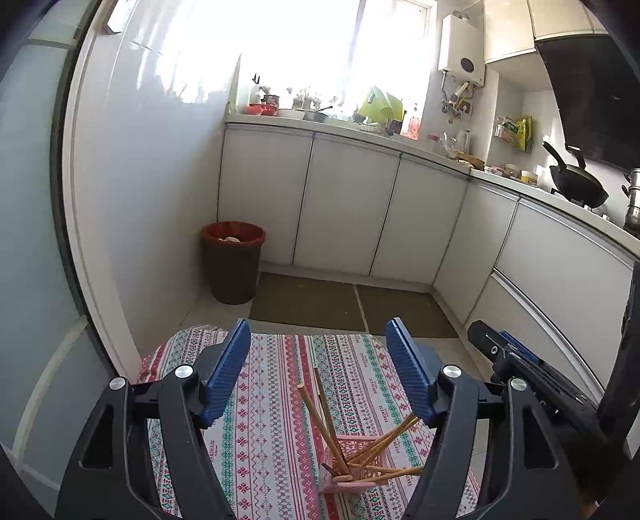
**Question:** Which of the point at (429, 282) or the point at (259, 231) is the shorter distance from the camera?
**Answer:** The point at (259, 231)

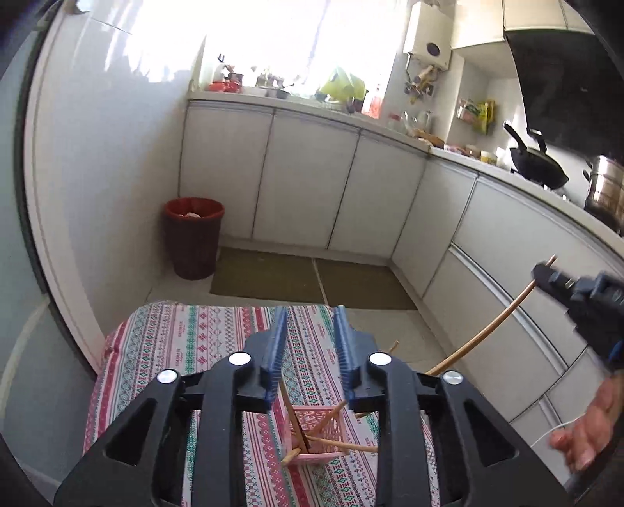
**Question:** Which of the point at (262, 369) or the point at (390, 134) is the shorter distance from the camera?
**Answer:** The point at (262, 369)

